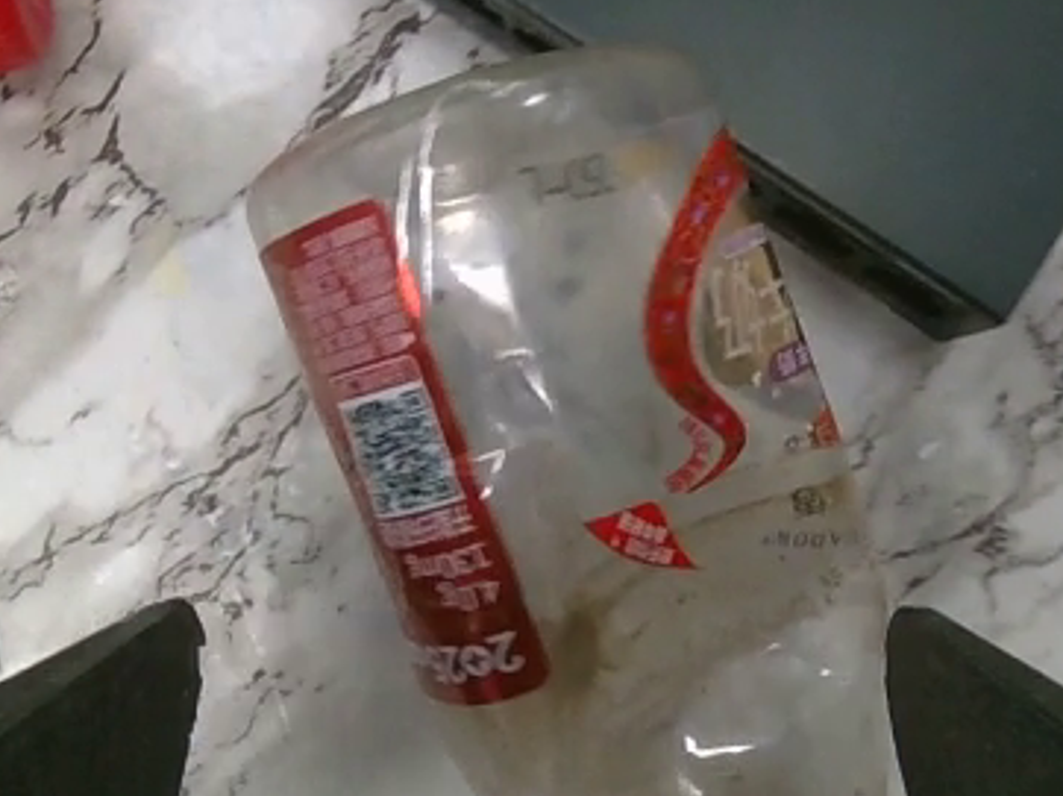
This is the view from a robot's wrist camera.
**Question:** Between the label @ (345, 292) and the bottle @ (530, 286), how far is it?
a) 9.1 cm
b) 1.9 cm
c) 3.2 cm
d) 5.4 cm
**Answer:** b) 1.9 cm

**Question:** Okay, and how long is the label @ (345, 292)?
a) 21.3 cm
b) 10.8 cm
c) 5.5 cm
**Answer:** c) 5.5 cm

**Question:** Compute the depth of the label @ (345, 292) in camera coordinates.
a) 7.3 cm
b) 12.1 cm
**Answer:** b) 12.1 cm

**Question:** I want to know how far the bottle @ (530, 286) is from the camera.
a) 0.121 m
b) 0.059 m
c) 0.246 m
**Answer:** a) 0.121 m

